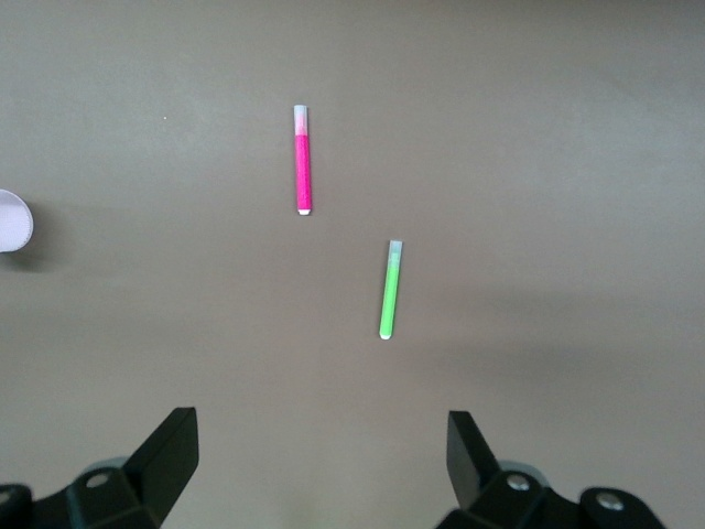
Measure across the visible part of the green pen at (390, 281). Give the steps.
True span ≈ 13.6 cm
Endpoints: (384, 339), (396, 240)
Apparent span = √((396 − 384)² + (339 − 240)²) = 100 px
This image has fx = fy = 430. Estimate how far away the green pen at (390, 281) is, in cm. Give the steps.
Depth = focal length × true span ÷ apparent span = 430 × 13.6 ÷ 100 = 58.5 cm
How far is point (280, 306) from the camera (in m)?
0.575
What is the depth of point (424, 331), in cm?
57.9
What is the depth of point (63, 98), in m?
0.530
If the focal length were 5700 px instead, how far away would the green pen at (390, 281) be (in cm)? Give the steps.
Depth = focal length × true span ÷ apparent span = 5700 × 13.6 ÷ 100 = 775.2 cm
